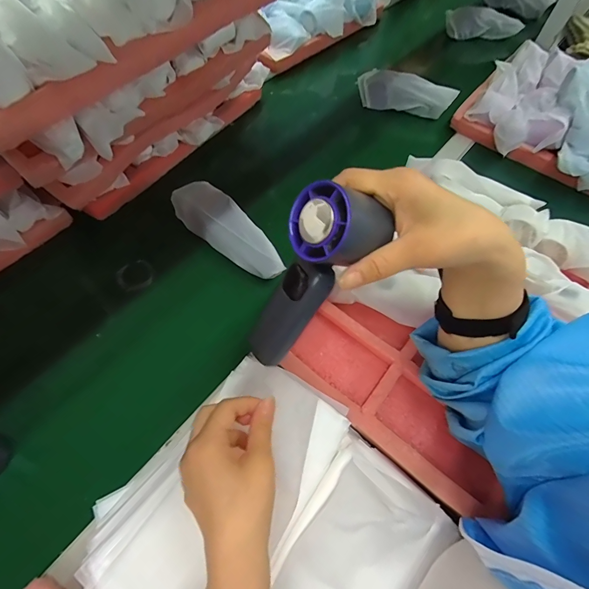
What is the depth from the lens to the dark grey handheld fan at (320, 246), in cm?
26.5
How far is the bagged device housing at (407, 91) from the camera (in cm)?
69.0
